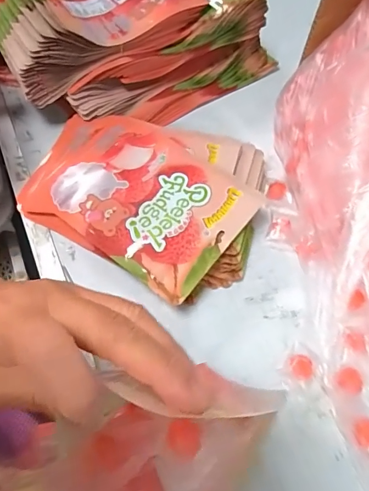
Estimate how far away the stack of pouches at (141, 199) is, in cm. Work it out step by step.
Endpoints: (53, 145), (246, 262)
Actual span ≈ 25.7 cm
Span in pixels = √((246 - 53)² + (262 - 145)²) = 226 px
Focal length ≈ 390 px
Depth = focal length × actual span / span in pixels = 390 × 25.7 / 226 = 44.3 cm
